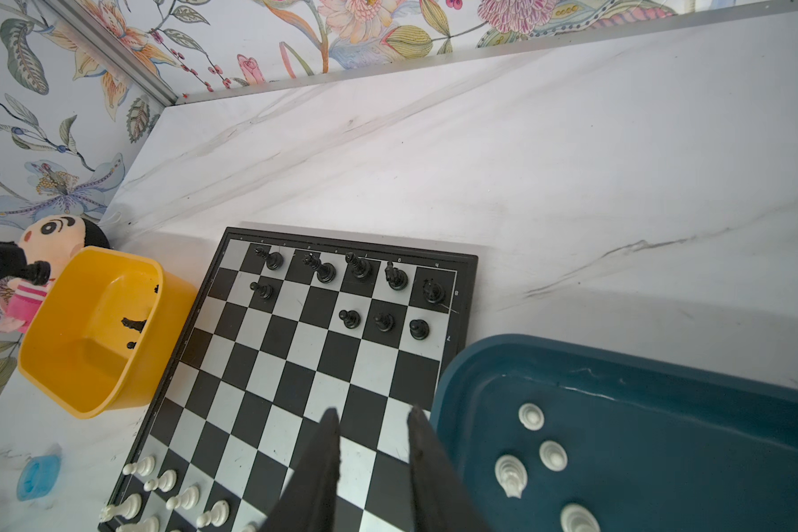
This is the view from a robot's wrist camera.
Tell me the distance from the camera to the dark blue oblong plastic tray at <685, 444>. From the viewpoint of this photo, the dark blue oblong plastic tray at <685, 444> is 7.1 inches away.
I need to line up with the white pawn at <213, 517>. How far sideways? Relative to the jaws, the side-to-side position of the white pawn at <213, 517> is 5.1 inches to the left.
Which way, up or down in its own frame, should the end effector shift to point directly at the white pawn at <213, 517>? In the tool frame, pointing straight at the white pawn at <213, 517> requires the gripper to move down.
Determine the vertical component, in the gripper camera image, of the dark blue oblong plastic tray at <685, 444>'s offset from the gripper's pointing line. In the end effector frame, the vertical misalignment between the approach axis and the dark blue oblong plastic tray at <685, 444> is 3.6 inches down.
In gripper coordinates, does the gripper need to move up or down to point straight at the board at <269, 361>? In the gripper's frame, the vertical direction toward the board at <269, 361> is down.
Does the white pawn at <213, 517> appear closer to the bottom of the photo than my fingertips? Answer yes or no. Yes.
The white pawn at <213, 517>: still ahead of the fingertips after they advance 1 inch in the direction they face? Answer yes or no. yes
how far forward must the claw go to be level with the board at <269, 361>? For the fingertips to be even with the board at <269, 361>, the arm must advance 6.2 inches.
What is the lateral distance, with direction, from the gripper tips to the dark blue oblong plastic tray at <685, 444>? The sideways correction needed to align the end effector with the dark blue oblong plastic tray at <685, 444> is 7.6 inches to the right.
